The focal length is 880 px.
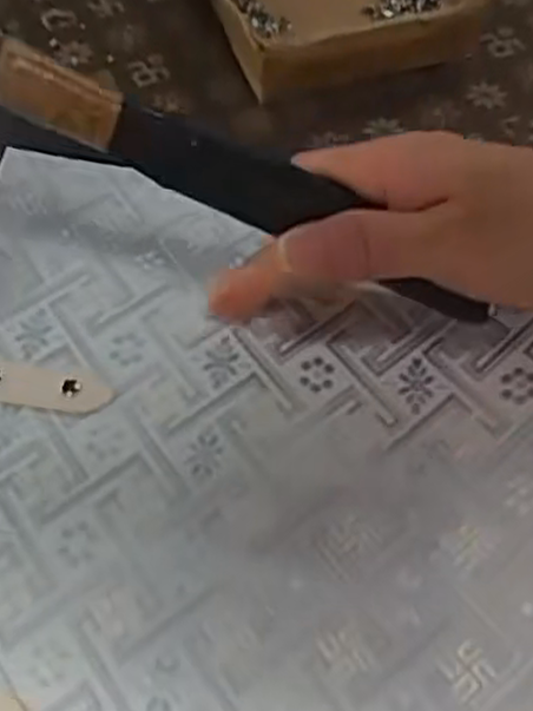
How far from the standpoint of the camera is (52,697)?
0.302 metres

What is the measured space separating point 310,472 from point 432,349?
0.079 meters

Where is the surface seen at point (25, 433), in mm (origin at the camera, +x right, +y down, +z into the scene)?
(-100, 32, 360)

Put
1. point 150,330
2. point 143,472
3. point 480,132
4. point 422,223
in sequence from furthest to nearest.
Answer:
point 480,132, point 150,330, point 143,472, point 422,223

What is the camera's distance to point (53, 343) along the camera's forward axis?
0.386 metres

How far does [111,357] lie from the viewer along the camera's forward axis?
15.19 inches

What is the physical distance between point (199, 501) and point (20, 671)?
9.1 centimetres

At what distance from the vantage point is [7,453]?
0.355m

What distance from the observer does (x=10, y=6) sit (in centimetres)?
53.4

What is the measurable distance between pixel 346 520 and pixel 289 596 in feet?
0.126

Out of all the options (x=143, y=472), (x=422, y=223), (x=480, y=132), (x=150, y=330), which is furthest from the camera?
(x=480, y=132)

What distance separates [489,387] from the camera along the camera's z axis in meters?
0.372

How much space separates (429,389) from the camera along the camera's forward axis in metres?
0.376

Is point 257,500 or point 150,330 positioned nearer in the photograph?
point 257,500

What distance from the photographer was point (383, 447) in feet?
1.188

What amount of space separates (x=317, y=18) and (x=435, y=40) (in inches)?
3.57

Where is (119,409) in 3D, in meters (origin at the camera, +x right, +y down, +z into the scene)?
(-0.062, 0.023, 0.370)

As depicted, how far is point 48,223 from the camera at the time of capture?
0.422 m

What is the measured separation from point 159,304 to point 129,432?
67mm

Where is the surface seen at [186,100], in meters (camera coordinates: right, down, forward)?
(-0.044, -0.140, 0.492)

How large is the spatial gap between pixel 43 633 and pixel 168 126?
18.8cm

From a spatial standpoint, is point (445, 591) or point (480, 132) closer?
point (445, 591)

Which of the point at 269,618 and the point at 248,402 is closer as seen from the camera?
the point at 269,618
